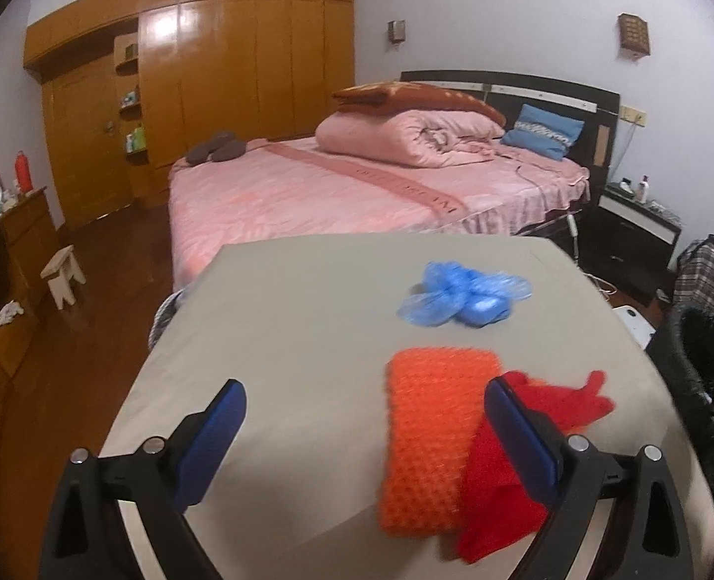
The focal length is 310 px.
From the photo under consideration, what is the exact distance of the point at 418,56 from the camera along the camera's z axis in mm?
2097

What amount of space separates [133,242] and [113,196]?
1.314 metres

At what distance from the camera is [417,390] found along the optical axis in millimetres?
217

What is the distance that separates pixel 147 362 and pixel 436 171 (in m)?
1.054

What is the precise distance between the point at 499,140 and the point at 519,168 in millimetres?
513

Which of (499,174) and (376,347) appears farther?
(499,174)

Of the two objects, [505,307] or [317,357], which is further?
[505,307]

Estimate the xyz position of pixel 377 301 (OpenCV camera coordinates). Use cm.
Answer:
(2.3, 1.2, 33.2)

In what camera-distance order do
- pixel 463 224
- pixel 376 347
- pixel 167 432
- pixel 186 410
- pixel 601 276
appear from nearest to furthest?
pixel 167 432
pixel 186 410
pixel 376 347
pixel 463 224
pixel 601 276

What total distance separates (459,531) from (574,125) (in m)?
1.966

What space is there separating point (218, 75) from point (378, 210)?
270.7 cm

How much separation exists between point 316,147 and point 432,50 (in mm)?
1583

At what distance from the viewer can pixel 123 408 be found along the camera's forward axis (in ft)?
0.682

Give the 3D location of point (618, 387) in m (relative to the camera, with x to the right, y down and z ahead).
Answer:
(0.260, 0.096, 0.207)

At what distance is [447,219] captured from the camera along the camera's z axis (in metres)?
0.767

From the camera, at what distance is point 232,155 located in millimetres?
1429

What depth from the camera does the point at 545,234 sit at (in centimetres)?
112.8

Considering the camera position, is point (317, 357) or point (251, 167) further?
point (251, 167)

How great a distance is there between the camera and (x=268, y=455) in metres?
0.188

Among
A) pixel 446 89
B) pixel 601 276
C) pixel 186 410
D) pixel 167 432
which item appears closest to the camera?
pixel 167 432

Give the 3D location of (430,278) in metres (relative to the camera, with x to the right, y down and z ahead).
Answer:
(0.075, -0.012, 0.308)

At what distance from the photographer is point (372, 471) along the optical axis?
0.587 feet

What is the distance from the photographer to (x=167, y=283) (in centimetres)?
135.5
